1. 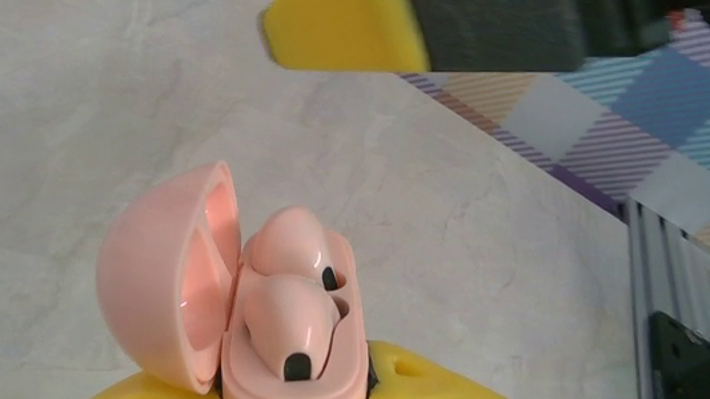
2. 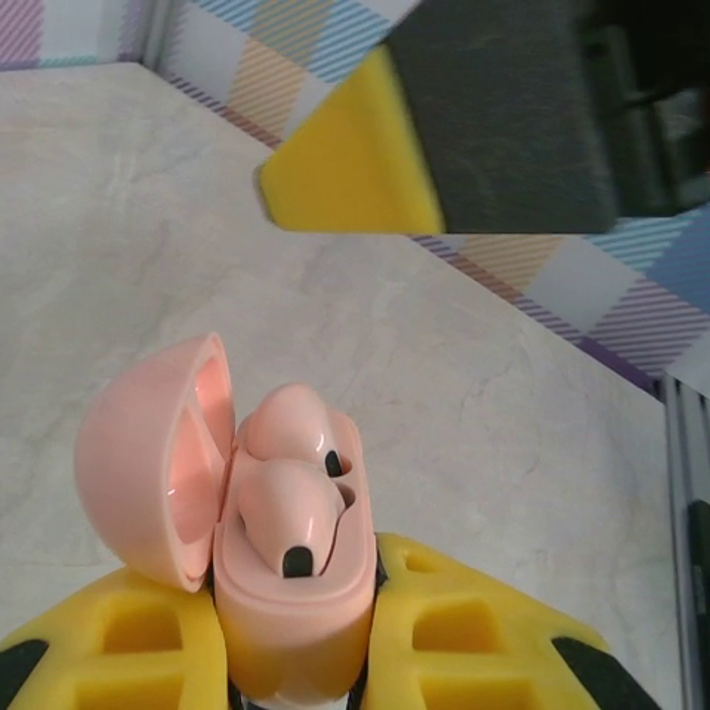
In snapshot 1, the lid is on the left.
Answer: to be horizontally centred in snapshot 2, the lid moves right.
